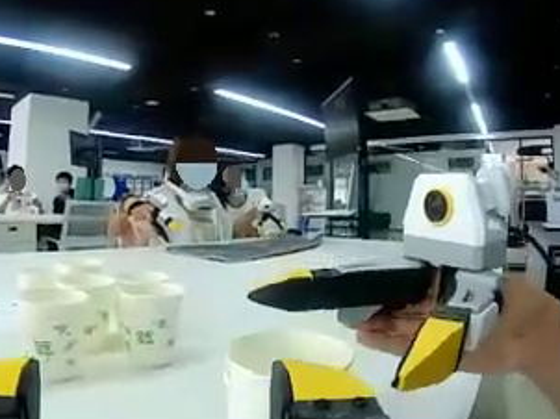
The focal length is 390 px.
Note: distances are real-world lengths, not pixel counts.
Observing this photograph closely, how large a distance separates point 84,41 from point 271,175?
10.697ft

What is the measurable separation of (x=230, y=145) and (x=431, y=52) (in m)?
3.087

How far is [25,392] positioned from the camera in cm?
8.1

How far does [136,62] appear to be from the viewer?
4136 millimetres

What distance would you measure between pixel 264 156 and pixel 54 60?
3238mm

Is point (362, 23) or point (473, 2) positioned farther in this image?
point (362, 23)

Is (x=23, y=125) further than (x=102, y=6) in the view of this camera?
Yes

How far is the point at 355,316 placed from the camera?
28.2 cm

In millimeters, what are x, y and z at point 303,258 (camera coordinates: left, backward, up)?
(-77, -1251, -155)

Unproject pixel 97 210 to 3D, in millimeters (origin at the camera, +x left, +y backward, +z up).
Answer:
(1431, -2848, -17)

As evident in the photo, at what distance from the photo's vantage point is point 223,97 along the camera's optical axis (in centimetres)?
551.5

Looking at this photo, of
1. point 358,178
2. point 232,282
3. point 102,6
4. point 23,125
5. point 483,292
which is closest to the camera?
point 483,292

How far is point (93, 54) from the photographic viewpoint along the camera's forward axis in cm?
377.6

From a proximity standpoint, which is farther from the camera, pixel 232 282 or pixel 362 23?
pixel 362 23

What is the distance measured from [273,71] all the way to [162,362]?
185.60 inches

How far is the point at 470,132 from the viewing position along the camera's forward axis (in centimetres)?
608.4

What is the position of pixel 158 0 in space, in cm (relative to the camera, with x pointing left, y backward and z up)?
(96.5, -294.9, 182.7)

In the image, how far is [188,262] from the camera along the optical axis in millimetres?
1085

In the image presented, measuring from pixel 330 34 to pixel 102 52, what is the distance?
251.5 cm

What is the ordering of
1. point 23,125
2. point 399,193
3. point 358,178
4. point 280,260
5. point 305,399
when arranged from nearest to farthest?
point 305,399, point 280,260, point 358,178, point 23,125, point 399,193

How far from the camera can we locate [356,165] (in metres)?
1.937

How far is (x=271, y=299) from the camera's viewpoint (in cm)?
26.0

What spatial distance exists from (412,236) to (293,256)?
0.999m
